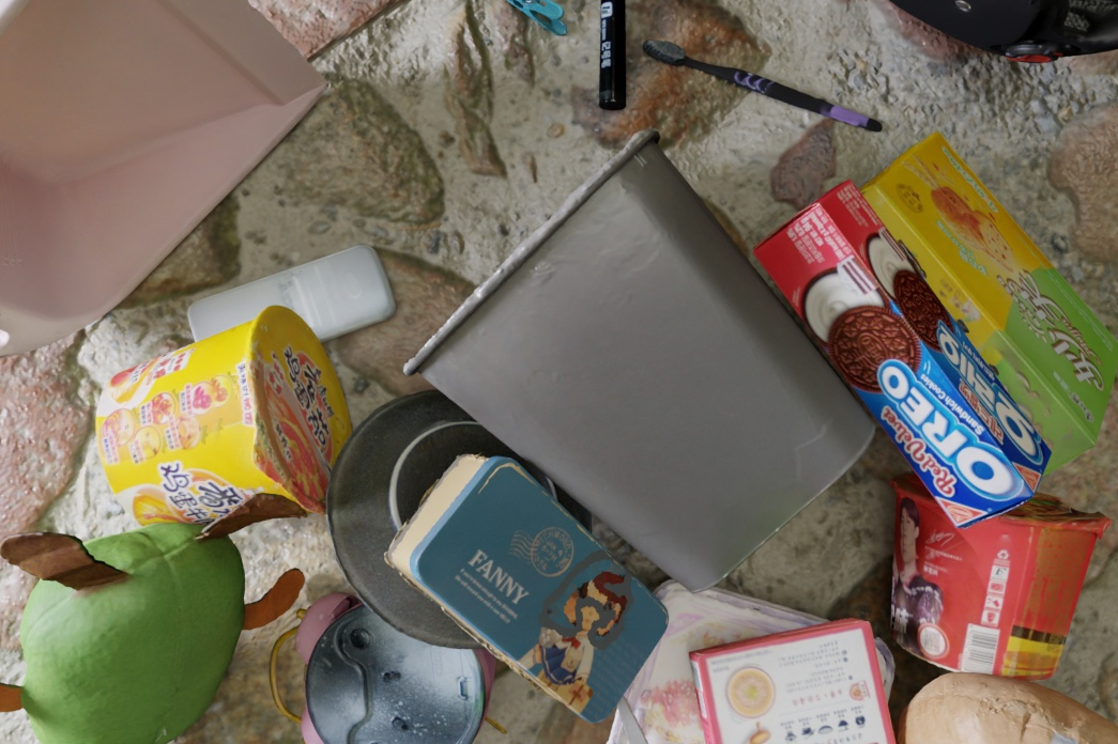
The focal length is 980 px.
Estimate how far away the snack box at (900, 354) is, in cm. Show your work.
Edge pixels: (799, 213), (1015, 508)
Actual span ≈ 21.3 cm
Span in pixels = √((1015 − 799)² + (508 − 213)²) = 366 px
Depth = focal length × actual span / span in pixels = 980 × 21.3 / 366 = 57.0 cm
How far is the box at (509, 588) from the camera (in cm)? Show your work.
Edge pixels: (428, 492), (636, 676)
Actual span ≈ 16.5 cm
Span in pixels = √((636 − 428)² + (676 − 492)²) = 278 px
Depth = focal length × actual span / span in pixels = 980 × 16.5 / 278 = 58.2 cm
